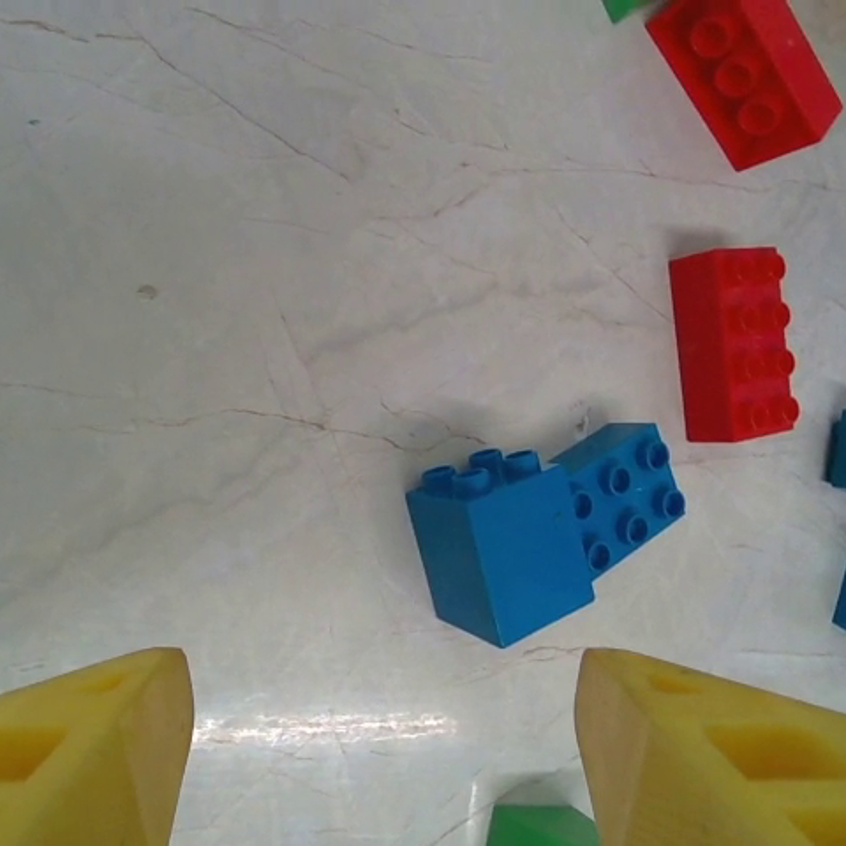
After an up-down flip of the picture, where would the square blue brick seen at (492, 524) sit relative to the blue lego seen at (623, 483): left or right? left
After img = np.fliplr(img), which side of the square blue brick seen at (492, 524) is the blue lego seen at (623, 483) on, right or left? left
